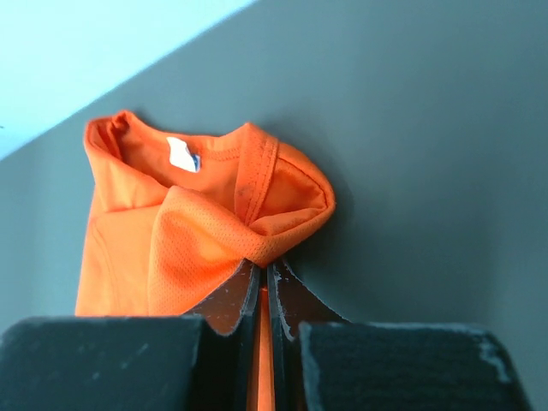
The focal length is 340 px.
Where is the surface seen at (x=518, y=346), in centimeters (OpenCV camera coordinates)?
(7.1, 4.0, 9.7)

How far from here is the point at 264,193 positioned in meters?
0.152

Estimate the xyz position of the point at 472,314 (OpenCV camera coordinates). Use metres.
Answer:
(0.063, 0.034, 0.105)

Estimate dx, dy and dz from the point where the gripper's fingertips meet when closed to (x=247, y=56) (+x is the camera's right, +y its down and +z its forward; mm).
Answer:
(-10, -99, 24)

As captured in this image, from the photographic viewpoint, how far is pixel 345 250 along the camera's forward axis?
0.134 m

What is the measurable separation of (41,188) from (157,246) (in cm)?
31.2

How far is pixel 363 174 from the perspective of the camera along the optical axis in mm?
130

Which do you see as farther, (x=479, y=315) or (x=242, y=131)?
(x=242, y=131)

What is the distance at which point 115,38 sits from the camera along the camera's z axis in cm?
20.9

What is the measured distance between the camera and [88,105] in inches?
11.91

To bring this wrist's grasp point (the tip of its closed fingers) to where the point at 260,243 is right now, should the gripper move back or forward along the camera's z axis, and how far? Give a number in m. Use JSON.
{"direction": "back", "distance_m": 0.023}

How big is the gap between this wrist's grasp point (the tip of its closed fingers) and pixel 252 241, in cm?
2.3

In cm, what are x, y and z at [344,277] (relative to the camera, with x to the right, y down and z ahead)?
(2.8, 2.8, 13.4)

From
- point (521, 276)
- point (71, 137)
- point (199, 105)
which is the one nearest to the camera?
point (521, 276)

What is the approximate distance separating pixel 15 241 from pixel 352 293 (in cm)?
48.4

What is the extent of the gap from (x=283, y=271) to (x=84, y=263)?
0.207 m

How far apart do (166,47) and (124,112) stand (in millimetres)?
56

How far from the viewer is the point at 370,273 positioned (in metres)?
0.127

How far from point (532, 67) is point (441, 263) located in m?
0.065

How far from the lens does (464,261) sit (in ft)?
0.351

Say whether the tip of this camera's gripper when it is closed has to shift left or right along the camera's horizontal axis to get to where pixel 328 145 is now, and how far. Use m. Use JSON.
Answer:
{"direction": "right", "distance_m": 0.027}

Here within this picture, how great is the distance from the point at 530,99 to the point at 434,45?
3.6cm

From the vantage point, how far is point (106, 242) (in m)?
0.236

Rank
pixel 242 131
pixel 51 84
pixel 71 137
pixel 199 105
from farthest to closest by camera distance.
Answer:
1. pixel 71 137
2. pixel 51 84
3. pixel 199 105
4. pixel 242 131

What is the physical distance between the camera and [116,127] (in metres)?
0.240

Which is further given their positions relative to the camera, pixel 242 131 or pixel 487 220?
pixel 242 131
